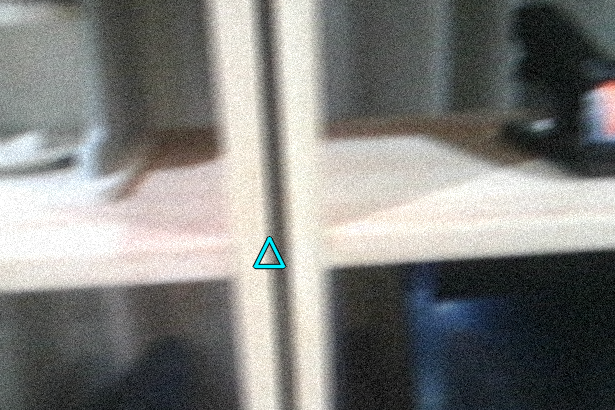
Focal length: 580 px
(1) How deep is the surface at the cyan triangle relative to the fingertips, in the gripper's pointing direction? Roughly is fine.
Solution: I'd say 6 in.
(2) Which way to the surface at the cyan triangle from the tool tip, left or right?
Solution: My answer: left.
